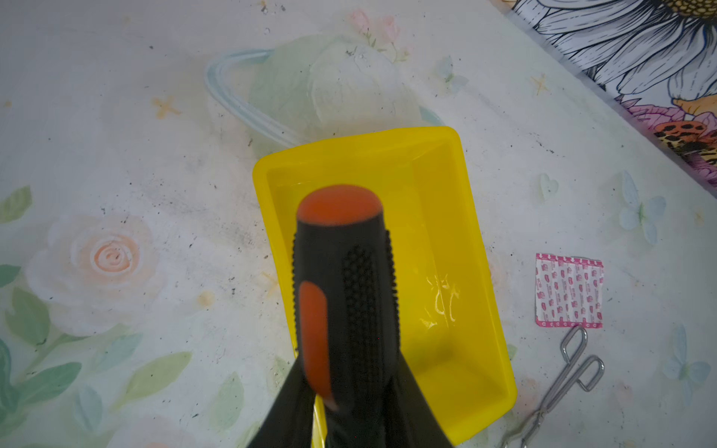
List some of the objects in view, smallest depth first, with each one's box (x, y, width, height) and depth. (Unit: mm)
1. yellow plastic tray: [253, 127, 263, 318]; 288 mm
2. pink and white packet: [536, 253, 68, 76]; 351 mm

